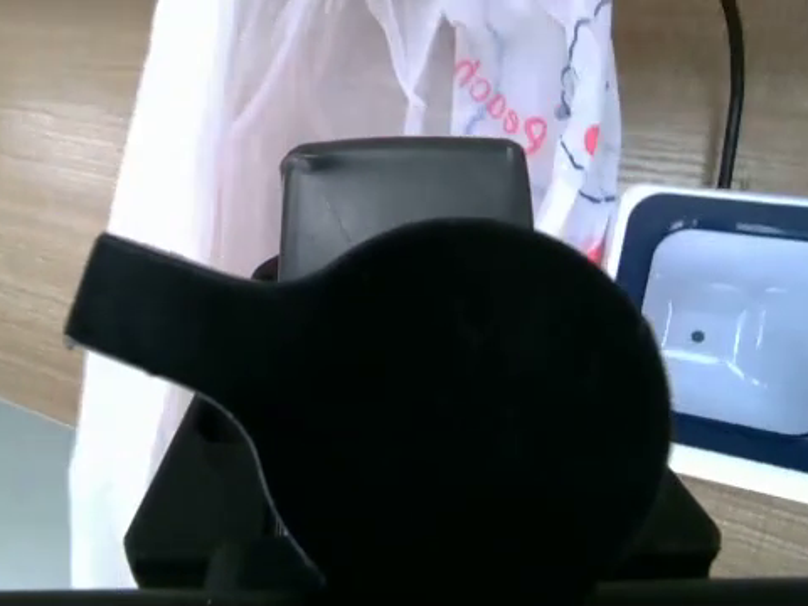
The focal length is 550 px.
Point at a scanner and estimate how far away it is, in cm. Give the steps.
Pixel: (739, 337)
Edge pixels: (736, 192), (736, 487)
Size in the image = 487 - 192 = 295 px
Physical size: about 10.7 cm
Depth = focal length * physical size / size in the image = 550 * 10.7 / 295 = 19.9 cm
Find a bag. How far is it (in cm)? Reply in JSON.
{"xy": [281, 116], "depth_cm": 30.3}
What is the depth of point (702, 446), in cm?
20.2
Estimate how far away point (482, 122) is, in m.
0.295
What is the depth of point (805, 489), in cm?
18.9
